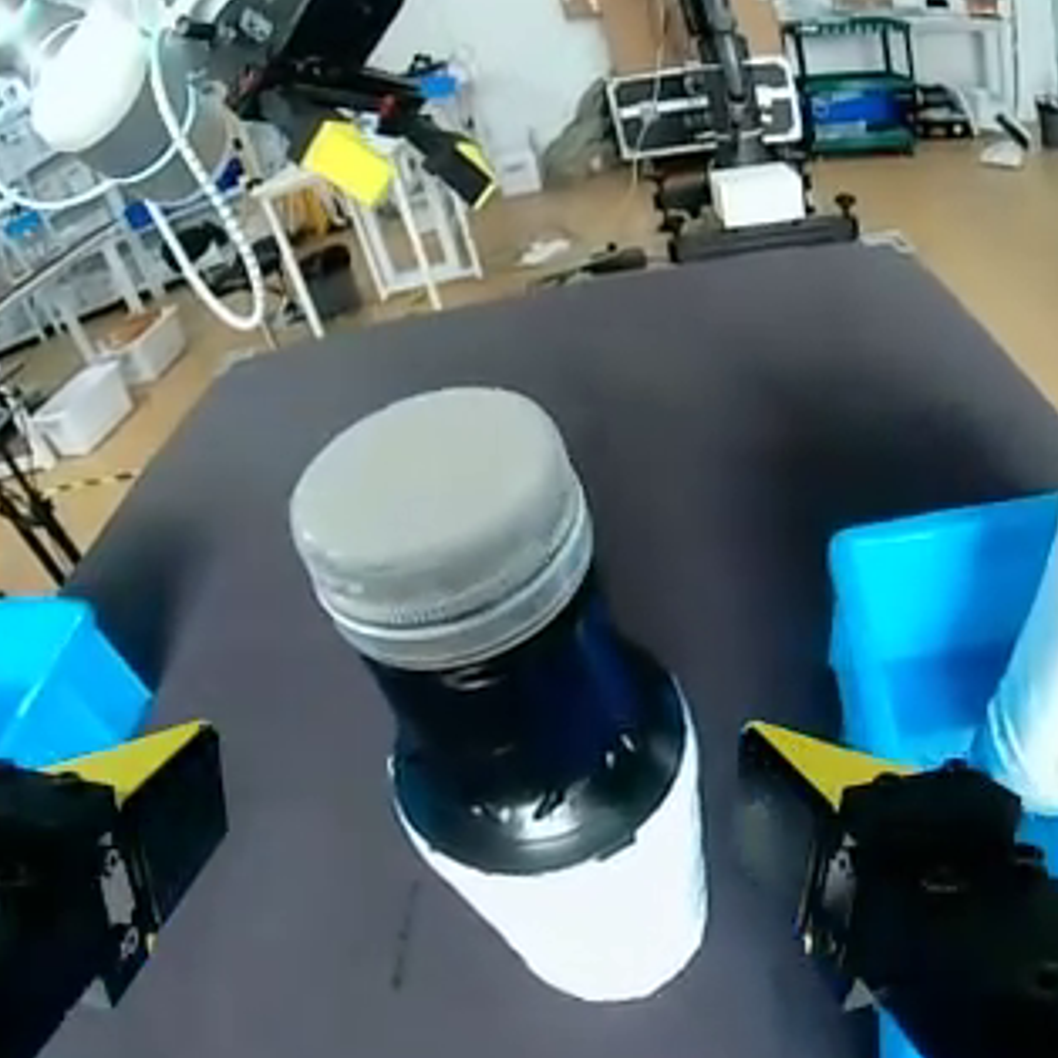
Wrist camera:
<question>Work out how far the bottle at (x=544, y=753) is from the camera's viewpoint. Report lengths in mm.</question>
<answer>109 mm</answer>
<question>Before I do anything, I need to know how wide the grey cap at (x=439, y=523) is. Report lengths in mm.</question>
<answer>37 mm</answer>
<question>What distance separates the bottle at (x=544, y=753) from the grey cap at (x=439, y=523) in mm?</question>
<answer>45 mm</answer>
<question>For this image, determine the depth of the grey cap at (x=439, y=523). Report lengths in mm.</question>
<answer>88 mm</answer>
